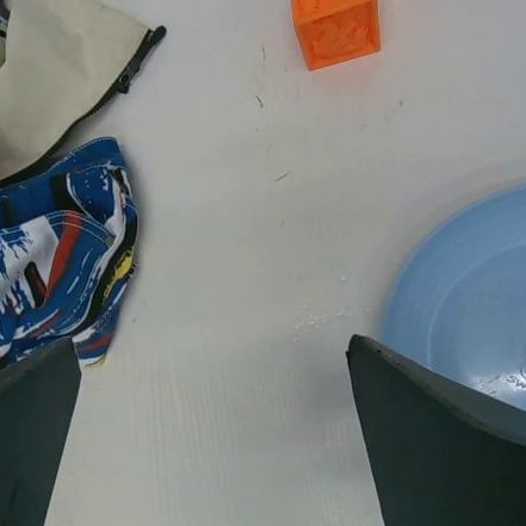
how much further forward from the fingertips to the round light blue plate located at (505, 299) Answer: 3.5 inches
is the round light blue plate located at (505, 299) more right than the gripper fingers
Answer yes or no. Answer: yes
